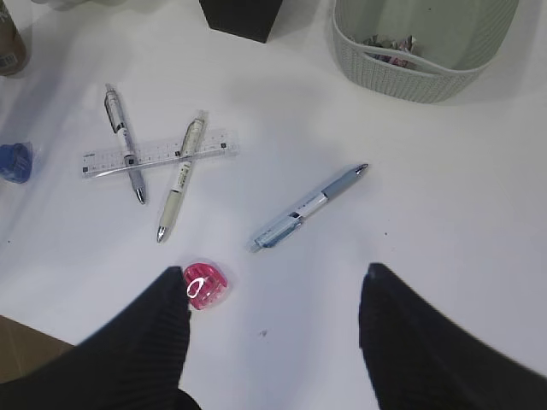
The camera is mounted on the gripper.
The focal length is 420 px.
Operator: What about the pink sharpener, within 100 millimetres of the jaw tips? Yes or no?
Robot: no
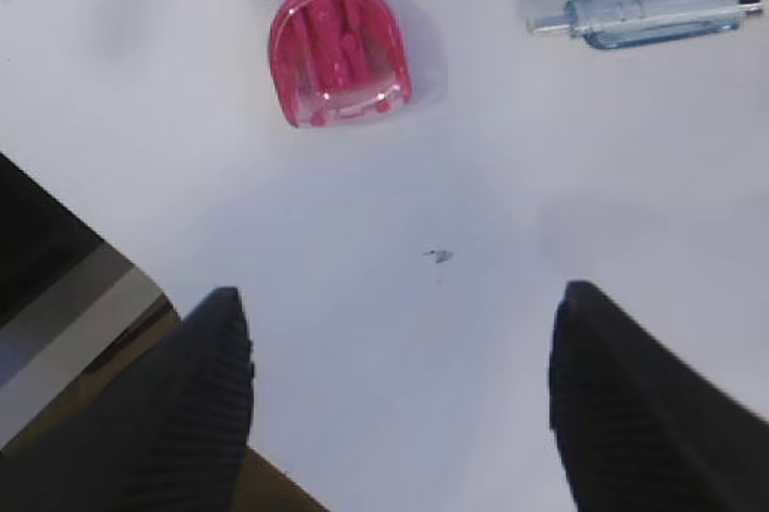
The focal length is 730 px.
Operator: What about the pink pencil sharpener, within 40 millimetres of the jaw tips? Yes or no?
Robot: no
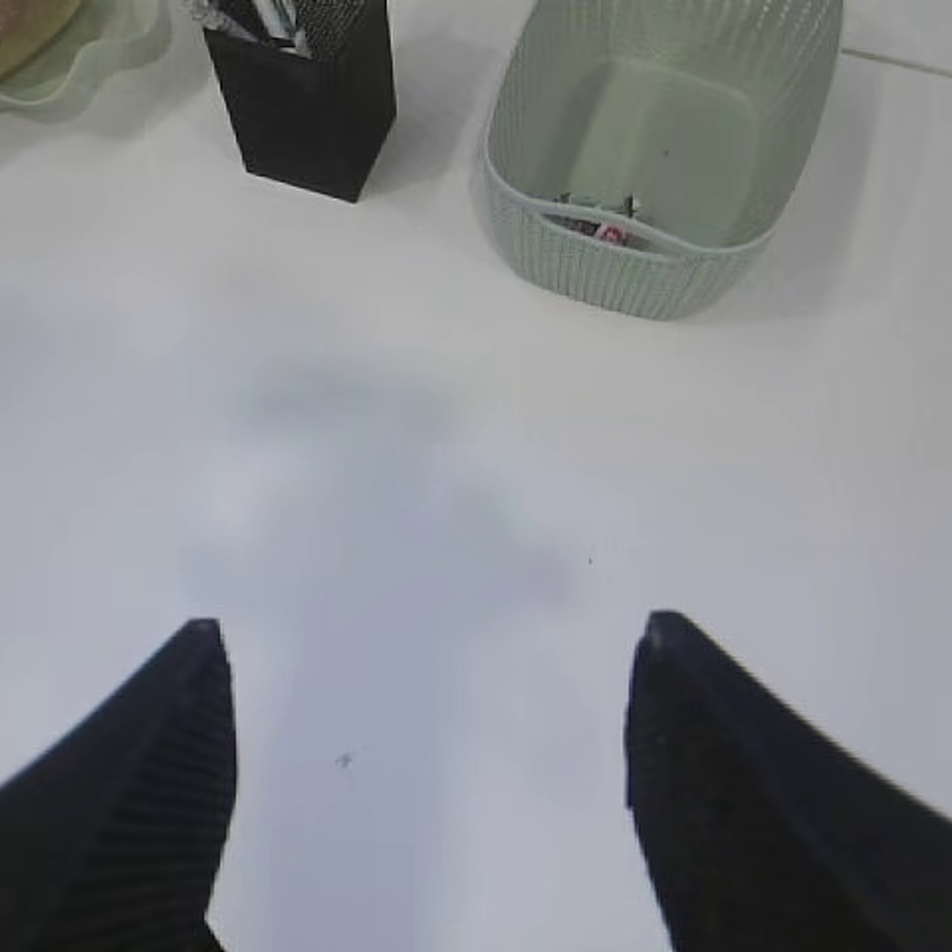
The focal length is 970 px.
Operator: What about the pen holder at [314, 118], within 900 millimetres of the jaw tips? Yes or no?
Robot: yes
